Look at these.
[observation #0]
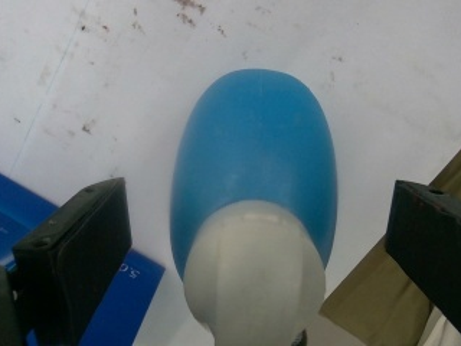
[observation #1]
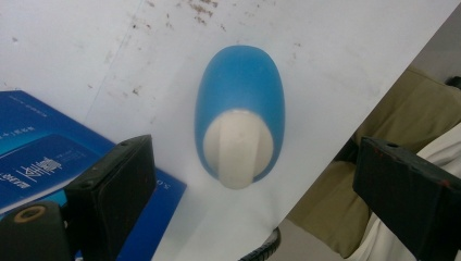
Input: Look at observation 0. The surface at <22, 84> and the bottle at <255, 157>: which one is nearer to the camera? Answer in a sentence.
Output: For the surface at <22, 84> versus the bottle at <255, 157>, closer to the camera is the bottle at <255, 157>.
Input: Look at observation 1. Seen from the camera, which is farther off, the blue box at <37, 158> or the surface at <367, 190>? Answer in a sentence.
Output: As for the blue box at <37, 158> and the surface at <367, 190>, the farther away is the blue box at <37, 158>.
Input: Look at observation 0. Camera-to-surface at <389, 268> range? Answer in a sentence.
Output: The camera's distance to the surface at <389, 268> comes out to 15.5 in.
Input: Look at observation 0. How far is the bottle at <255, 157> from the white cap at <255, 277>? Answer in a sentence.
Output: The 3D distance between the bottle at <255, 157> and the white cap at <255, 277> comes to 1.2 in.
